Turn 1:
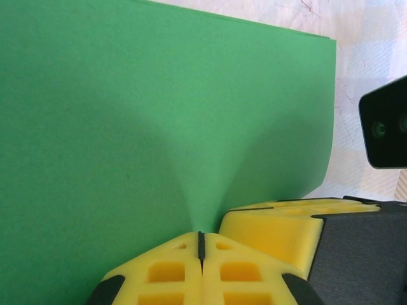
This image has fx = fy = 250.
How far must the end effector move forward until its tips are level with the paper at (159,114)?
About 0.8 centimeters.

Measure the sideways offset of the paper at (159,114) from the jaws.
Left: 1.3 centimeters.

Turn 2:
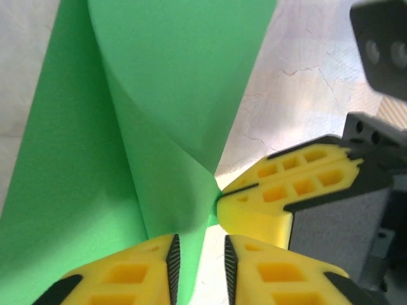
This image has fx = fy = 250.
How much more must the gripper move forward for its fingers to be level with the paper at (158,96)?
About 3.5 centimeters.

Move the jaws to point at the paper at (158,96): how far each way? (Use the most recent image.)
Left: 1.8 centimeters, then up: 4.8 centimeters.

